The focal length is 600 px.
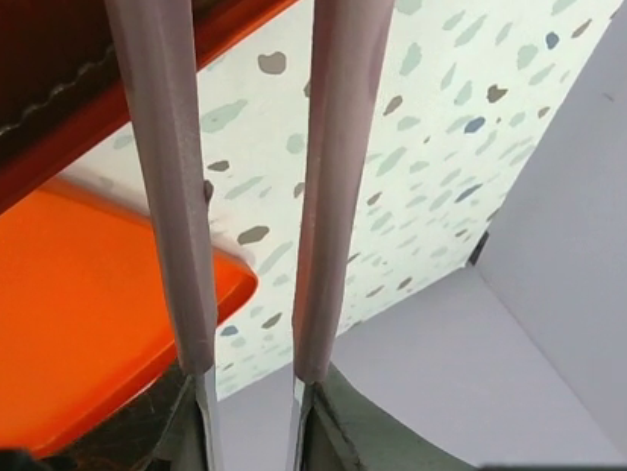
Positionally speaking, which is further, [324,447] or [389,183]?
[389,183]

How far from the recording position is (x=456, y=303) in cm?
62.1

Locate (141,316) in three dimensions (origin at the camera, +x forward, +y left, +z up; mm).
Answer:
(291, 86, -41)

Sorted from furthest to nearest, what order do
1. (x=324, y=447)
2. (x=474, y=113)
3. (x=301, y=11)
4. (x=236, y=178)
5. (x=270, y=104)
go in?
(x=474, y=113) → (x=236, y=178) → (x=270, y=104) → (x=301, y=11) → (x=324, y=447)

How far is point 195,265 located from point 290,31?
0.128 metres

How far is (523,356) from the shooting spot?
1.966 ft

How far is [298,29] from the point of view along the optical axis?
197mm

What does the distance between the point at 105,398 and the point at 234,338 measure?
94 mm

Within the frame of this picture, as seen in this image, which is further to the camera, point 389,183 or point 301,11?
point 389,183

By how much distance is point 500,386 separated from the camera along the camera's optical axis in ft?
1.913

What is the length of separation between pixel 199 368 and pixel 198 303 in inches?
0.81

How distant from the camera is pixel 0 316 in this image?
0.734ft

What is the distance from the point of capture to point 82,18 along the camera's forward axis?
102mm

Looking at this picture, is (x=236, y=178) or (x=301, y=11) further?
(x=236, y=178)

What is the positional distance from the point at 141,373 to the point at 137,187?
16.6 cm

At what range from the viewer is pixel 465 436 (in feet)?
1.830

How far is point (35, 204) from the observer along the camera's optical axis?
0.612ft

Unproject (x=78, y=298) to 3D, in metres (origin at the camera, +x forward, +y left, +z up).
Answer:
(0.246, 0.100, -0.027)

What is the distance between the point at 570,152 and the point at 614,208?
4.9cm

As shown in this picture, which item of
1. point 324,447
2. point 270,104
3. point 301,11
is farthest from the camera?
point 270,104

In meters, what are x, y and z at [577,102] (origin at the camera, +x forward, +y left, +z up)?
(0.409, -0.171, 0.086)

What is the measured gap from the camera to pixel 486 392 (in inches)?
22.82

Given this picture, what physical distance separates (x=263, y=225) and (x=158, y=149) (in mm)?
217
